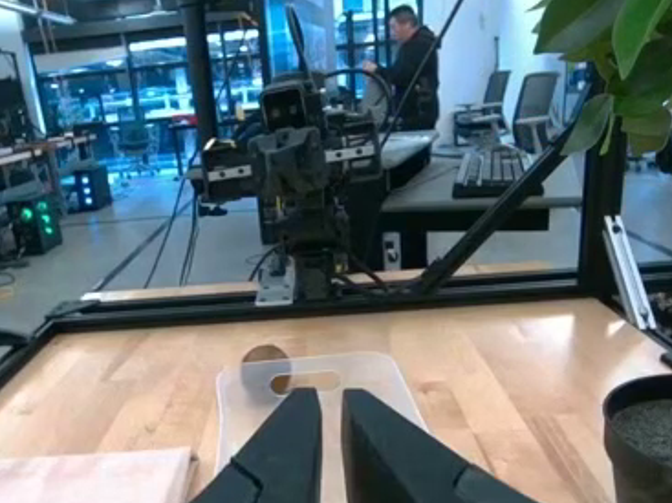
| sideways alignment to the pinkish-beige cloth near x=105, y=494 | left by 14 centimetres |
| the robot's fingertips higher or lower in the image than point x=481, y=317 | lower |
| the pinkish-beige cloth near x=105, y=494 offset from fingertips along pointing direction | 27 centimetres |
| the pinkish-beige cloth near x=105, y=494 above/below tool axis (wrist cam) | down by 22 centimetres |
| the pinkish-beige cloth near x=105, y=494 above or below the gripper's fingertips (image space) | below |
